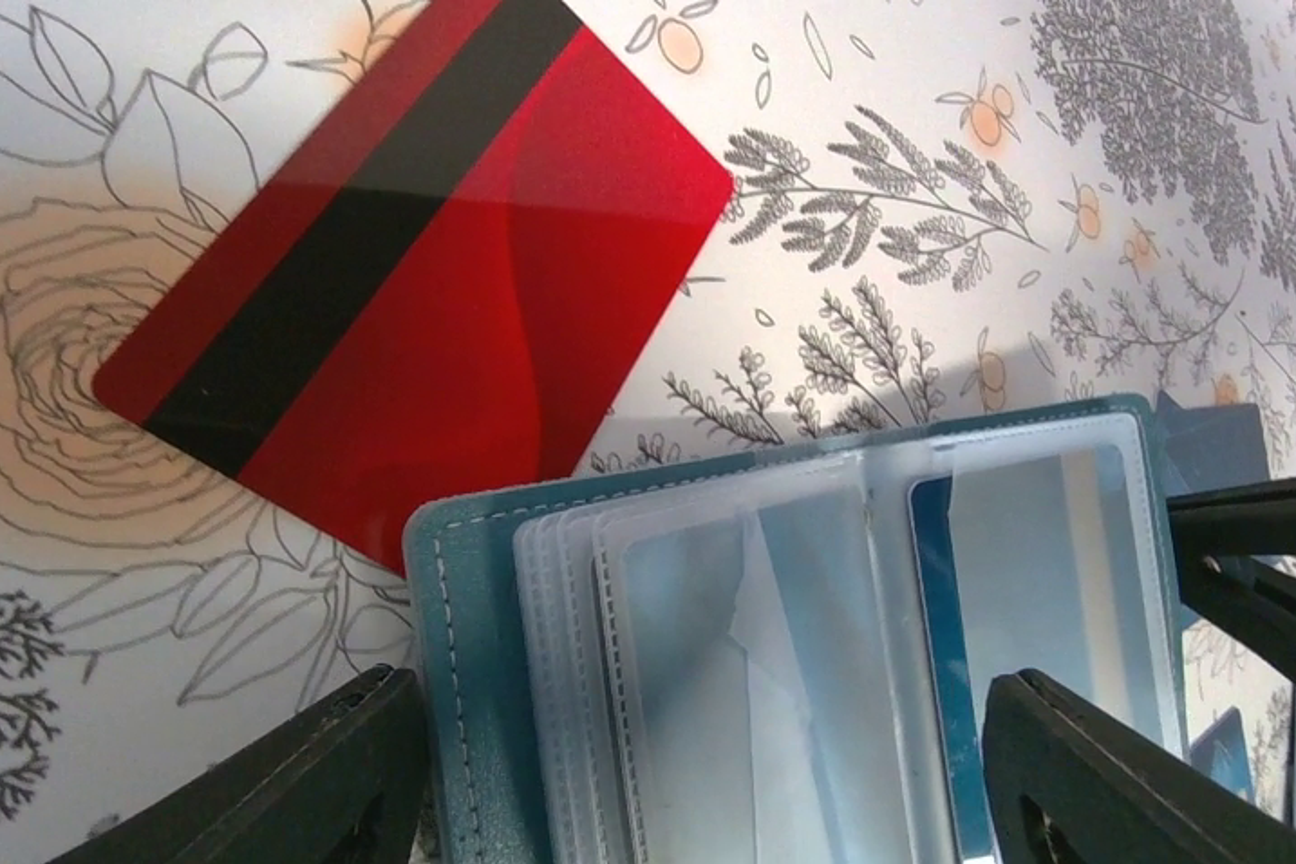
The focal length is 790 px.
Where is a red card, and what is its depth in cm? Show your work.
Location: (378, 360)
Edges: (288, 162), (591, 434)
Size in pixels = sqrt((591 - 288)**2 + (434 - 162)**2) = 407 px
Actual size ~ 5.3 cm
Distance from the camera = focal length * actual size / size in pixels = 790 * 5.3 / 407 = 10.3 cm
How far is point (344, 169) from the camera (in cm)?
10.1
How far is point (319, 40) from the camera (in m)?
0.10
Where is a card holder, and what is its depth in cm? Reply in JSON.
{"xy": [698, 651], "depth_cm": 9.8}
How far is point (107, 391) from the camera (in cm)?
8.4
